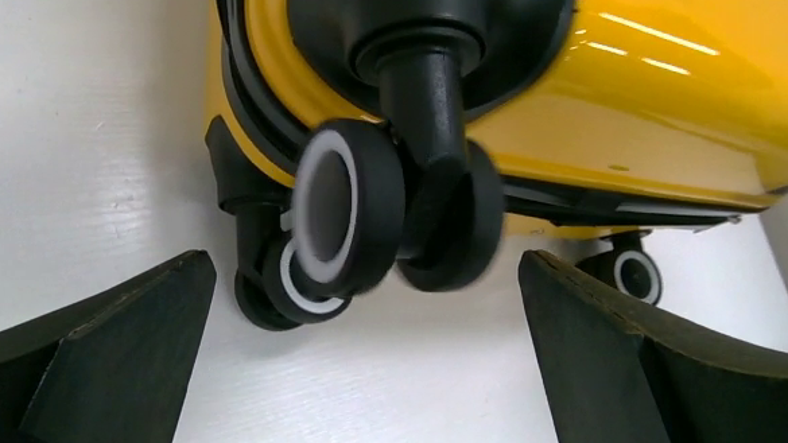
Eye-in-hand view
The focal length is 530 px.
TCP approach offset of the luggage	6 centimetres
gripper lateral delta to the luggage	right by 6 centimetres
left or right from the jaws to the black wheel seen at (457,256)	right
